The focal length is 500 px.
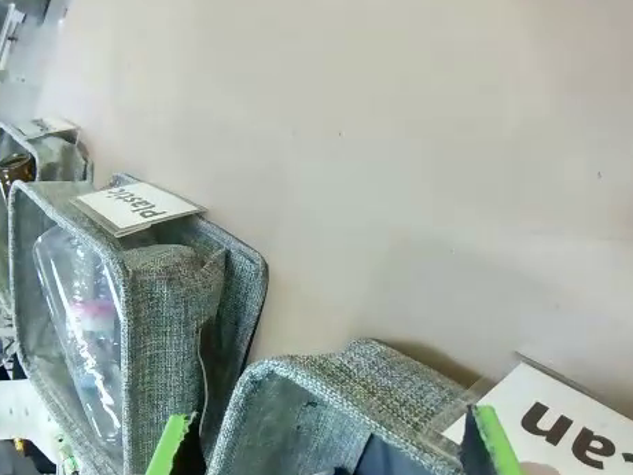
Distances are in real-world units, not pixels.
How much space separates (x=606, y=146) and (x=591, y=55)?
0.163 feet

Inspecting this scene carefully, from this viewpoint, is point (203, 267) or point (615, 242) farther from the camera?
point (203, 267)

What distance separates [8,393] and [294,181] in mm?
733

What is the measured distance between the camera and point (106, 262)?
0.960ft

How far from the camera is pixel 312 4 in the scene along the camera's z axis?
35.0 cm

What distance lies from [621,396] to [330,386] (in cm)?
13.9

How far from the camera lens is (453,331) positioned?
0.257 metres

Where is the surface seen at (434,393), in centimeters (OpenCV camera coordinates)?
(5.4, 7.1, 21.4)

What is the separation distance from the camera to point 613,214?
0.676 feet

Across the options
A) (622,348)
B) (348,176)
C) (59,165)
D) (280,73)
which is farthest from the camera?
(59,165)

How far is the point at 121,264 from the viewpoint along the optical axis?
28.8cm

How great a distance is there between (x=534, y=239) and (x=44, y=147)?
56.9 cm

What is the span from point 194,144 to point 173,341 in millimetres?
196

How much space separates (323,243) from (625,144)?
0.635 feet

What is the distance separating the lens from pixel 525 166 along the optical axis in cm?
23.8

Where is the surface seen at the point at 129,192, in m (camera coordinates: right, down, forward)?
(-0.174, -0.044, 0.440)

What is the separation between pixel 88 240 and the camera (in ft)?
1.026

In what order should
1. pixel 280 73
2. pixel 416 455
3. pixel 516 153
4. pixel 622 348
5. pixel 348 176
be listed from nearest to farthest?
pixel 416 455
pixel 622 348
pixel 516 153
pixel 348 176
pixel 280 73

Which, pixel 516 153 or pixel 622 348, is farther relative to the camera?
pixel 516 153

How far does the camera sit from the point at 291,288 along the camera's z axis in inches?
13.32

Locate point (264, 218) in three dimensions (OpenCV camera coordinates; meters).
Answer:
(-0.038, -0.014, 0.363)

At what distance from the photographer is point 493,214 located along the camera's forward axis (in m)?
0.248

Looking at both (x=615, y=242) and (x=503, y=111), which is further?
(x=503, y=111)
